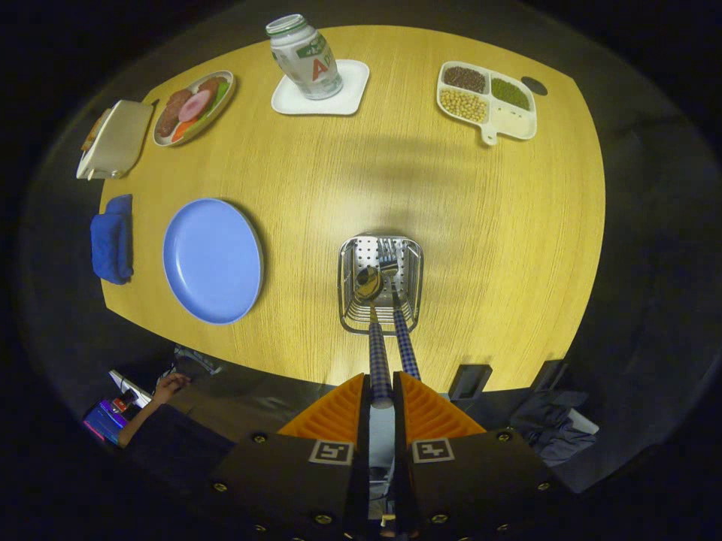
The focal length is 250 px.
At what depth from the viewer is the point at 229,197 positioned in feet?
0.984

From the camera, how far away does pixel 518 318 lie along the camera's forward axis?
0.288 metres

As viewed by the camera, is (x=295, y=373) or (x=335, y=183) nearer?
(x=335, y=183)

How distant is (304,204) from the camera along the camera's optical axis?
286 millimetres

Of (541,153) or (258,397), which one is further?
(258,397)

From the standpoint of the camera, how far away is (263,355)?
34.5 centimetres

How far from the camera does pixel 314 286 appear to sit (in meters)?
0.308

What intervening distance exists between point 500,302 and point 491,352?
3.62 inches

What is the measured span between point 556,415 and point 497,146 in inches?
33.14

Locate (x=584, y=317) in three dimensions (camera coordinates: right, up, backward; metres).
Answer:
(0.363, -0.084, -0.271)

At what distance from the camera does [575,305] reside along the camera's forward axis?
0.889 ft

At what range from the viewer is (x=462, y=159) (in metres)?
0.249

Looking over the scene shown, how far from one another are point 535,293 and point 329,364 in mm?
318

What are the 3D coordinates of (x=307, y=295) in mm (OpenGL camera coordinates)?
(-69, -37, -312)

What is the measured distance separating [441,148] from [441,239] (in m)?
0.129

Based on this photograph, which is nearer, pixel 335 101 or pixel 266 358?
pixel 335 101

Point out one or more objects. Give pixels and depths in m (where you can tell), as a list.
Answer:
- folded blue cloth [112, 237]
- wire cutlery holder [380, 284]
- blue plate [213, 260]: 0.317 m
- bottle [304, 57]
- white coaster [348, 94]
- wooden table [483, 248]: 0.273 m

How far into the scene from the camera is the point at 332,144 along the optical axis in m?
0.264
